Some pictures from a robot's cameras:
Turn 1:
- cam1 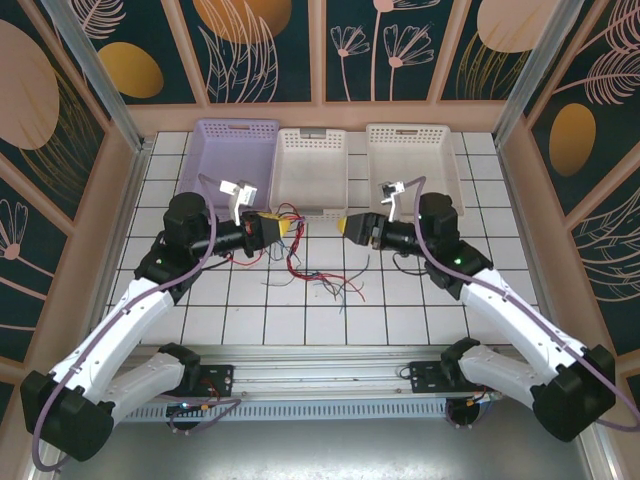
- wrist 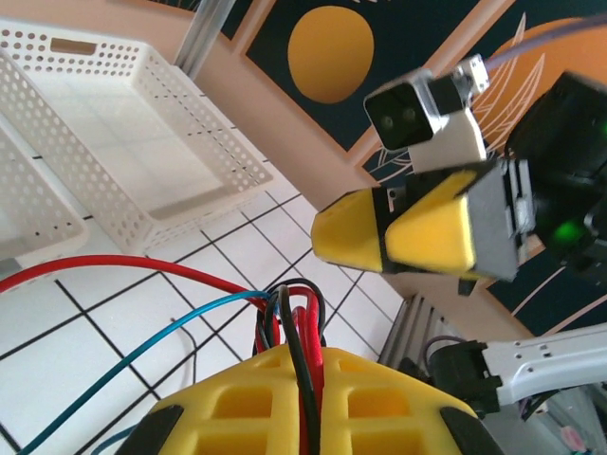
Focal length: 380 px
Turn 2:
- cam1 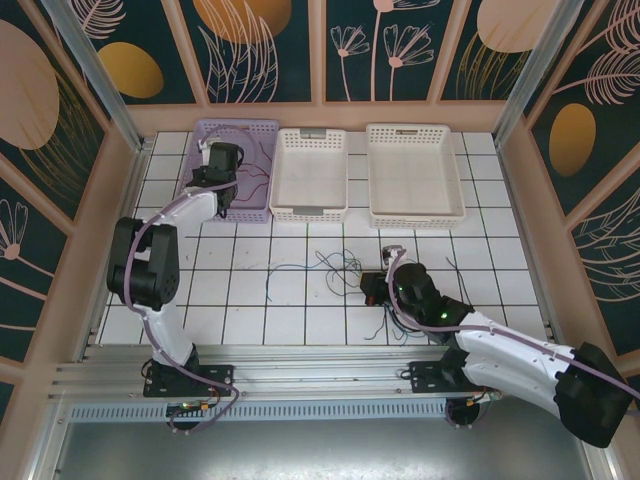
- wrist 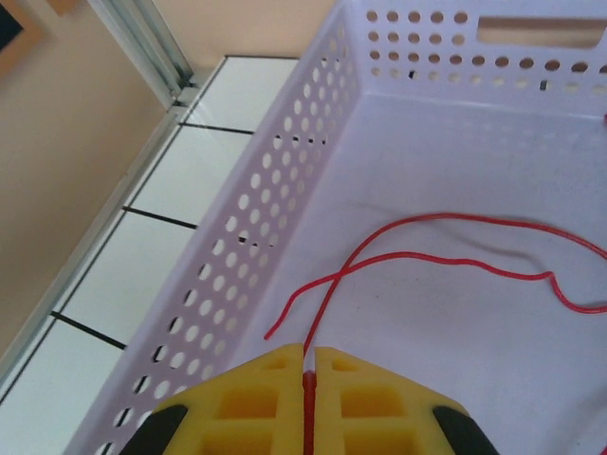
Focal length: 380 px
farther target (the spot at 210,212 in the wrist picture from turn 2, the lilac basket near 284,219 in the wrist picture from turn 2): The lilac basket near 284,219 in the wrist picture from turn 2
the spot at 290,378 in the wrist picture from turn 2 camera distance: 7 cm
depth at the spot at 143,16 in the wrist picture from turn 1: 68 cm
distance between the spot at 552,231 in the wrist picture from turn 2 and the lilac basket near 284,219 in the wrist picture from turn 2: 16 cm
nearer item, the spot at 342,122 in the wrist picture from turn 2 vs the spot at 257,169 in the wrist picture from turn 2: The spot at 257,169 in the wrist picture from turn 2
